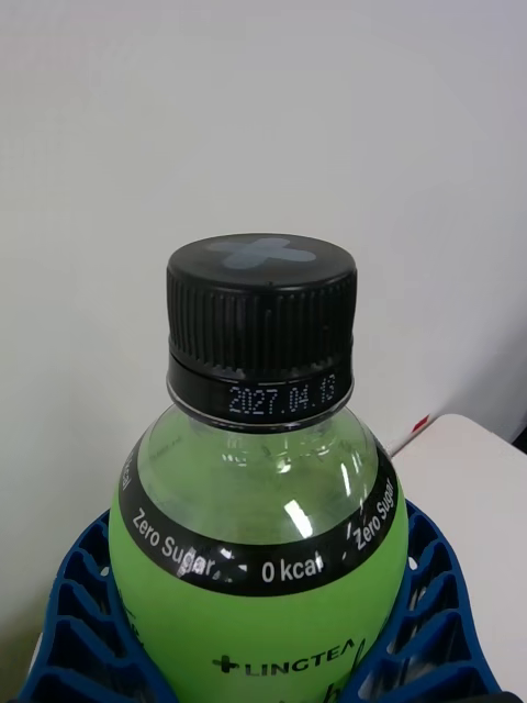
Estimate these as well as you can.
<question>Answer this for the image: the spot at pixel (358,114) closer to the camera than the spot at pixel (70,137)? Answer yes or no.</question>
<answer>no</answer>
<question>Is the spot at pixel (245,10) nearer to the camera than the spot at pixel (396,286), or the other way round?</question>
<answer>That would be the spot at pixel (245,10).</answer>
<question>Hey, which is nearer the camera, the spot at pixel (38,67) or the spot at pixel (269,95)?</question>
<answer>The closer one is the spot at pixel (38,67).</answer>
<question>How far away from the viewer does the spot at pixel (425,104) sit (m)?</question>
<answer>Looks like 0.310m.</answer>
